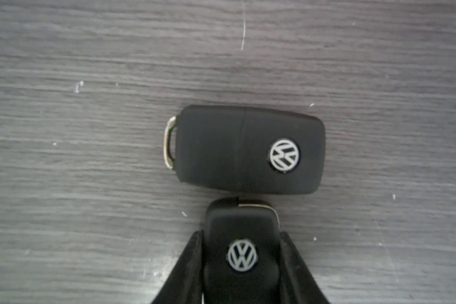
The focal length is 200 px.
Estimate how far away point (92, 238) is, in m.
0.096
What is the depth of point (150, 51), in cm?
9.3
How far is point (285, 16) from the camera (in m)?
0.093
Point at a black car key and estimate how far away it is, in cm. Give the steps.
Pixel: (242, 259)
Opposite edges: (203, 251), (279, 251)
Span in pixels = 279 - 203 = 76 px
Actual span: about 3.1 cm
Depth = focal length * actual span / span in pixels = 200 * 3.1 / 76 = 8.2 cm
